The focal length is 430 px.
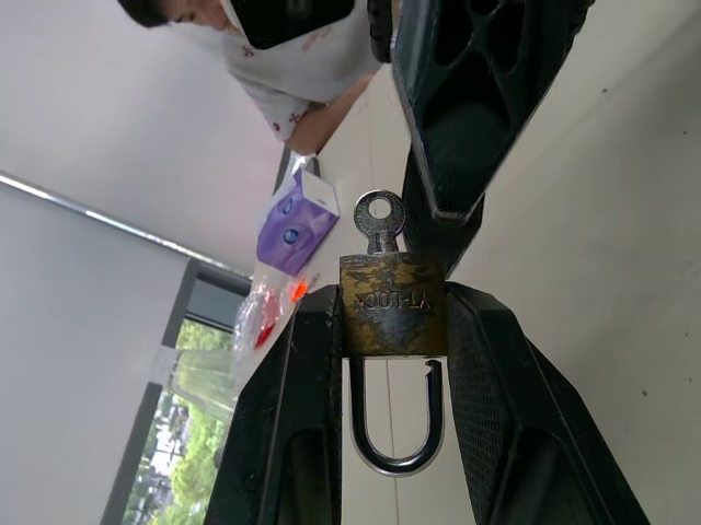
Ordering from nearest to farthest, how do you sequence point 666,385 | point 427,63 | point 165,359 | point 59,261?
point 427,63 < point 666,385 < point 165,359 < point 59,261

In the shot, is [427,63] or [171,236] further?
[171,236]

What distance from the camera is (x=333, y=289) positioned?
9.5cm

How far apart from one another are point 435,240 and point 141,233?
1.036 m

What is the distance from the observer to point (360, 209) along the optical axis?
0.103 metres

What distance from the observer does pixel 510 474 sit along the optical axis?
0.204 feet

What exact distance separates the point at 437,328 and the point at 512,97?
4.6 centimetres

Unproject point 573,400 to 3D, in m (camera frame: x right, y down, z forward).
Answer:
(0.032, 0.020, 0.063)

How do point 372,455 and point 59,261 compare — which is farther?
point 59,261

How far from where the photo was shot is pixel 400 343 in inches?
3.53

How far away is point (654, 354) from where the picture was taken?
0.181 m

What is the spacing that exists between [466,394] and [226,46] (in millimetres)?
931

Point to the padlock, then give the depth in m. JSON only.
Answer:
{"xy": [393, 306], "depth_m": 0.092}

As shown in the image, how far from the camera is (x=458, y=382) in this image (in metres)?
0.086

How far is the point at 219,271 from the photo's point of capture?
42.56 inches

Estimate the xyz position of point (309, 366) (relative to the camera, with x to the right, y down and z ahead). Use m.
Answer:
(-0.007, 0.016, 0.068)

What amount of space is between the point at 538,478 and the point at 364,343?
4.1 centimetres

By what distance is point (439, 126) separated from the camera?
0.075m
